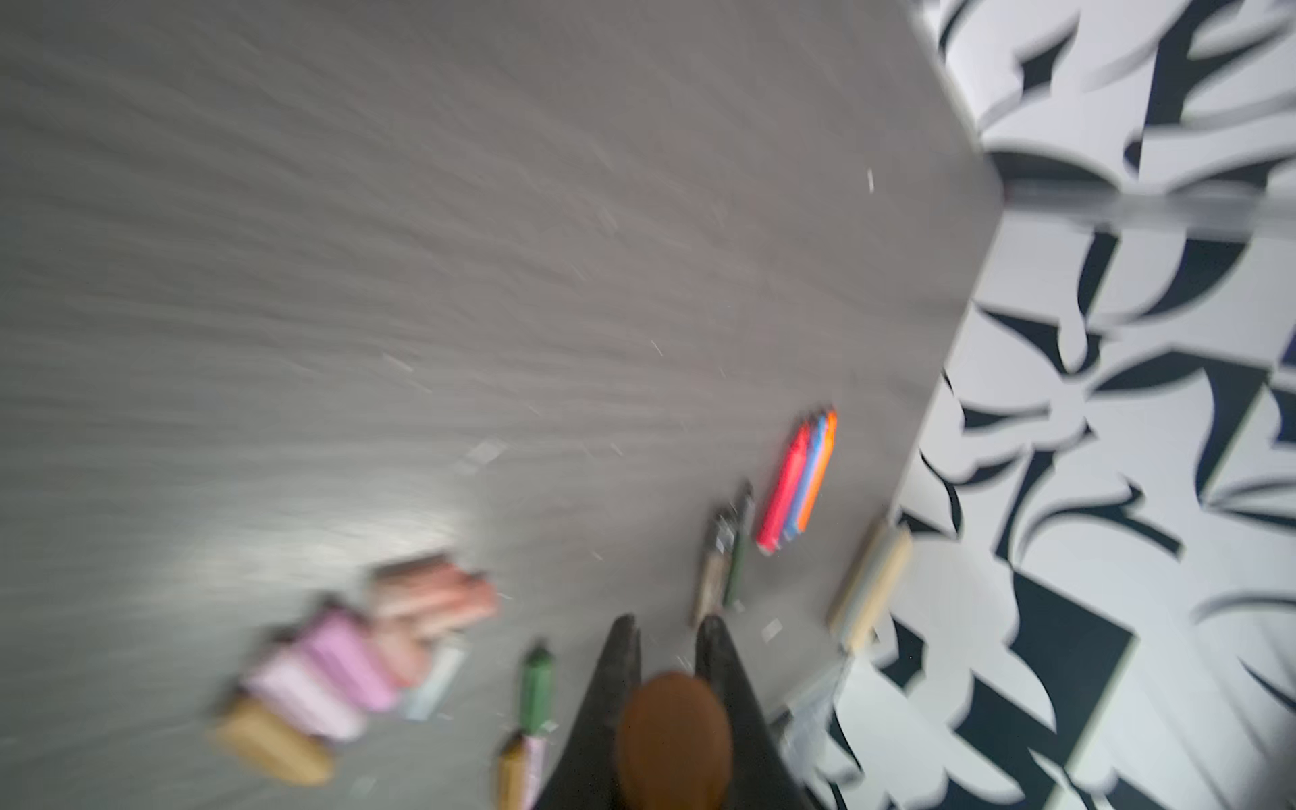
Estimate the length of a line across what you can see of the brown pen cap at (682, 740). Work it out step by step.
Real span ≈ 1.6 cm
Opposite edges: (615, 740), (731, 740)
Apparent span = 731 − 615 = 116 px
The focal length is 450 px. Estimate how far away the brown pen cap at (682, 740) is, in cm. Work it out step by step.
Distance = focal length × real span / apparent span = 450 × 1.6 / 116 = 6.2 cm
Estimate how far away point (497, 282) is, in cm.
20.1
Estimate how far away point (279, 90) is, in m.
0.14
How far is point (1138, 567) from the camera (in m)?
0.57
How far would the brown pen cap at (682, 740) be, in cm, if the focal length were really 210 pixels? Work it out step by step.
Distance = focal length × real span / apparent span = 210 × 1.6 / 116 = 2.9 cm
